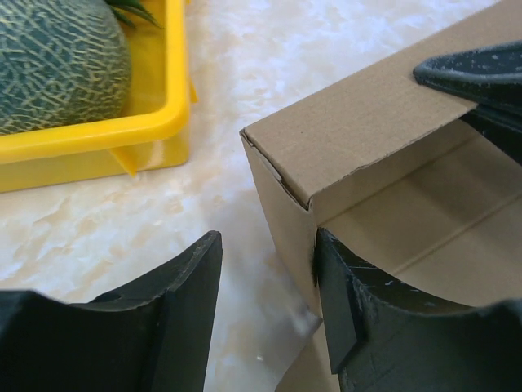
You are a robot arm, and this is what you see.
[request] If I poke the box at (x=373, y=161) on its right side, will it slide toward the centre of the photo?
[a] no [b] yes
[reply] b
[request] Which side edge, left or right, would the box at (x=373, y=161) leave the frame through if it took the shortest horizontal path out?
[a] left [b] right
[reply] b
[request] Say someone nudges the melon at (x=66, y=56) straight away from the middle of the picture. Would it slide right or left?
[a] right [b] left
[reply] b
